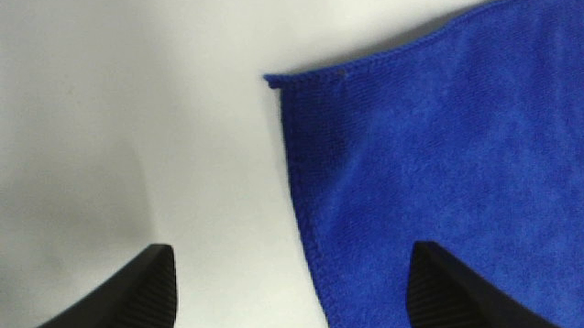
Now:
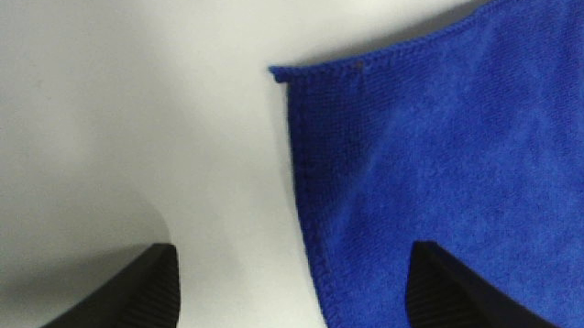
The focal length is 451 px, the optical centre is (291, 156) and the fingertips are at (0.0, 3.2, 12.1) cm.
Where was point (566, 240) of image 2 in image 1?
[550, 234]
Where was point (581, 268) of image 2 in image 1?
[567, 261]
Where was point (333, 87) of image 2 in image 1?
[318, 92]
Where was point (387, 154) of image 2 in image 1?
[371, 151]
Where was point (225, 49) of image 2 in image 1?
[226, 61]
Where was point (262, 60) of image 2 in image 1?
[258, 69]
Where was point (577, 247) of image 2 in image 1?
[561, 241]
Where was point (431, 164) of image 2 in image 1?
[413, 160]
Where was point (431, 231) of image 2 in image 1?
[416, 221]
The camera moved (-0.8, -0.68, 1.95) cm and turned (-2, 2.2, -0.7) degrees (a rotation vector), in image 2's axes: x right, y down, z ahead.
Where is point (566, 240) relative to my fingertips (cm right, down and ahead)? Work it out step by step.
Same point in image 1: (550, 234)
Lens distortion: small
Corrected for the turn = (550, 234) rotated by (2, -2.2, 0.7) degrees = (525, 219)
Shift in x = 525 - 566 = -41 px
Pixels from centre = 525 - 291 = 234 px
Depth = (focal length · move right - pixels from centre · move ahead) / shift = (451 · (-0.8) - 234 · 1.95) / (-41) = (-360.8 - 456.3) / (-41) = -817.1 / (-41) = 19.9 cm
Right of the camera ≈ 12.0 cm
Down from the camera ≈ 3.6 cm
Offset = (right, down, depth) - fingertips = (12.0, 3.6, 19.9) - (0.0, 3.2, 12.1) = (12.0, 0.4, 7.8) cm
Between the fingers? no
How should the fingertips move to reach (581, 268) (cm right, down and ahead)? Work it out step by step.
Same point in image 1: (567, 261)
Lens distortion: small
Corrected for the turn = (567, 261) rotated by (2, -2.2, 0.7) degrees = (541, 246)
Shift in x = 541 - 581 = -40 px
Pixels from centre = 541 - 291 = 250 px
Depth = (focal length · move right - pixels from centre · move ahead) / shift = (451 · (-0.8) - 250 · 1.95) / (-40) = (-360.8 - 487.5) / (-40) = -848.3 / (-40) = 21.2 cm
Right of the camera = (x - centre x) · depth / focal length = (581 - 291) · 21.2 / 451 = 13.6 cm
Down from the camera = (y - centre y) · depth / focal length = (268 - 156) · 21.2 / 451 = 5.3 cm
Offset = (right, down, depth) - fingertips = (13.6, 5.3, 21.2) - (0.0, 3.2, 12.1) = (13.6, 2.1, 9.1) cm
Between the fingers? no
